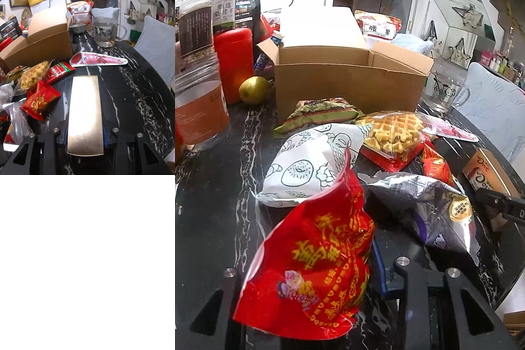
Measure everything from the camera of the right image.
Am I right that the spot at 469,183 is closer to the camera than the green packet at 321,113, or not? No.
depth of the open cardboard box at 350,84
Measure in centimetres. About 21 centimetres.
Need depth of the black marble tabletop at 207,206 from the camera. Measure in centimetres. About 13 centimetres.
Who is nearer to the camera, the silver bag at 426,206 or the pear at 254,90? The silver bag.
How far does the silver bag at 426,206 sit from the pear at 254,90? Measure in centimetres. About 30 centimetres.
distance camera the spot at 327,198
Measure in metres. About 0.08 metres.
